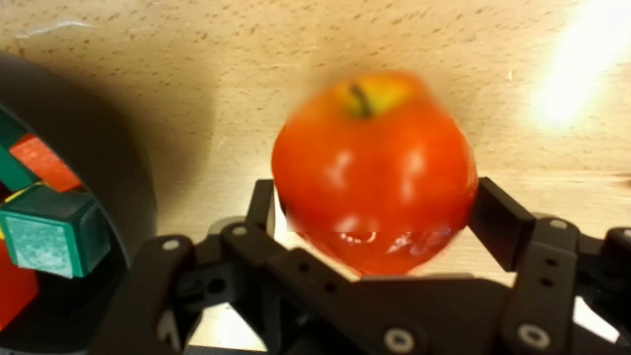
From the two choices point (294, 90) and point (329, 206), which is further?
point (294, 90)

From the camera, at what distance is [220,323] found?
28.7cm

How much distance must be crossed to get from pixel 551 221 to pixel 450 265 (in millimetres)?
121

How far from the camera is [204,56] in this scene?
7.47 inches

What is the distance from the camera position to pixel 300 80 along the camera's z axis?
0.616 feet

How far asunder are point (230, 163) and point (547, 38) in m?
0.173

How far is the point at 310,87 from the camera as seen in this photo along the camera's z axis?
0.189 metres

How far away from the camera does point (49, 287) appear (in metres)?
0.224

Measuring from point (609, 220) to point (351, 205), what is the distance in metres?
0.162

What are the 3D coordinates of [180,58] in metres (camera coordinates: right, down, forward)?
(-0.072, -0.064, 0.192)

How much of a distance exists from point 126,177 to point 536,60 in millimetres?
202

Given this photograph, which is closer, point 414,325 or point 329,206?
point 414,325

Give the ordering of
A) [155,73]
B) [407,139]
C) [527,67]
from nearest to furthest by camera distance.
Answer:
[407,139]
[527,67]
[155,73]

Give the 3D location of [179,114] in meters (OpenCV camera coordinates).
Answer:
(-0.079, -0.037, 0.208)

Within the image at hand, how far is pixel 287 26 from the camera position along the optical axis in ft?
0.579

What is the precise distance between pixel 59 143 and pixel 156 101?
0.072 meters

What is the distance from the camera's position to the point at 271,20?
0.176 metres

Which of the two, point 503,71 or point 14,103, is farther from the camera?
point 503,71

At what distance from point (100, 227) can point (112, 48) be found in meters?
0.097

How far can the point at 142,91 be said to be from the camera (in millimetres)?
205

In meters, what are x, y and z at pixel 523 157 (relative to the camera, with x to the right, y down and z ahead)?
(0.107, -0.011, 0.188)

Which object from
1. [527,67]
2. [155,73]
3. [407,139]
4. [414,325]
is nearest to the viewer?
[414,325]

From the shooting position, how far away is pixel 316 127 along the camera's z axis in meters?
0.136
